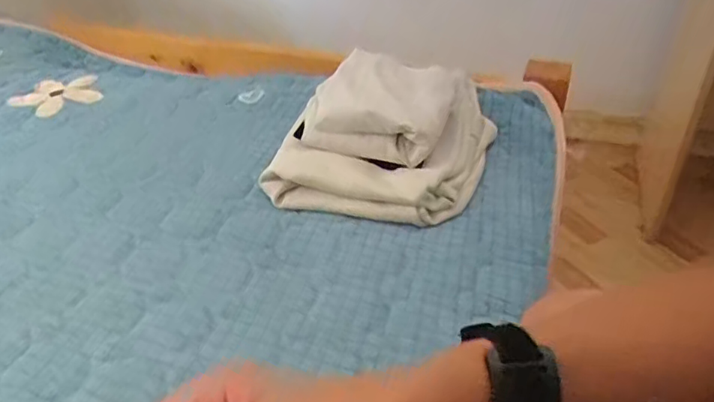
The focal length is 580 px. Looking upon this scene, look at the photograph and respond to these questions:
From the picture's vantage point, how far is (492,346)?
11.75 inches

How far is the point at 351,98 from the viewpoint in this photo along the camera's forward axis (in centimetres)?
70.3

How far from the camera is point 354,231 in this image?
2.173 feet

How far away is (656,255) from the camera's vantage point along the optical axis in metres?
1.327

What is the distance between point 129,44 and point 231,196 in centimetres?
60.1

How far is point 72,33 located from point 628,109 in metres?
1.628

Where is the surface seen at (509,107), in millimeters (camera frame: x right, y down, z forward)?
(239, -146, 904)

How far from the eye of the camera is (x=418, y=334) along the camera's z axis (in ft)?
1.713

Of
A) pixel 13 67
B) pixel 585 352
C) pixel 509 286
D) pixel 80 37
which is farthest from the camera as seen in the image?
pixel 80 37

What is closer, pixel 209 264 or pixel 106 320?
pixel 106 320

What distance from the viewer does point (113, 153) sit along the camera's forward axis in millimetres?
809

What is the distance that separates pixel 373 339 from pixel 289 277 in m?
0.120

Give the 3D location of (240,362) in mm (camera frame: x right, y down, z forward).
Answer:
(-58, 80, 287)

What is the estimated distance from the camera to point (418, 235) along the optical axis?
650 millimetres

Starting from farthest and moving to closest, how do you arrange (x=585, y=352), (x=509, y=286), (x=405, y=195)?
(x=405, y=195) → (x=509, y=286) → (x=585, y=352)

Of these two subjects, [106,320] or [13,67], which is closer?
[106,320]

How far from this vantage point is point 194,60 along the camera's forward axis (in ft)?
3.706

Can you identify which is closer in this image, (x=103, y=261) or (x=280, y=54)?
(x=103, y=261)

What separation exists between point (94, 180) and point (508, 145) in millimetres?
567

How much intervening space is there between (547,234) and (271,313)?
32.4 cm

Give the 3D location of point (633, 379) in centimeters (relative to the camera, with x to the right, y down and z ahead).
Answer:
(15.3, 9.9, 31.9)

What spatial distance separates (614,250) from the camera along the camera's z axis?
1.289m

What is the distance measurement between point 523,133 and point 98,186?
1.934 feet
